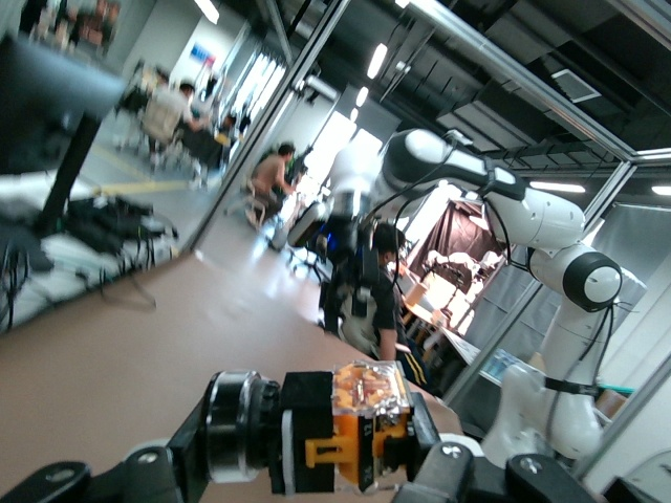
For this image, is the camera closer to the switch seen at [356, 428] or not, when compared with the spot at [220, 487]? (yes/no) yes
depth of the spot at [259, 409]
Answer in centimetres. Digits only. 12.2
What's the range from the camera to the spot at [220, 209] (centimetres)? Digits only. 146.3
What's nearer the camera in this picture, the spot at [326, 479] or the spot at [118, 263]? spot at [326, 479]
Find the depth of the spot at [0, 346]. Answer in centimetres. Digits only. 66.1
Looking at this photo, what's the depth of the spot at [121, 88] (centimetres)? Digits only. 115.5
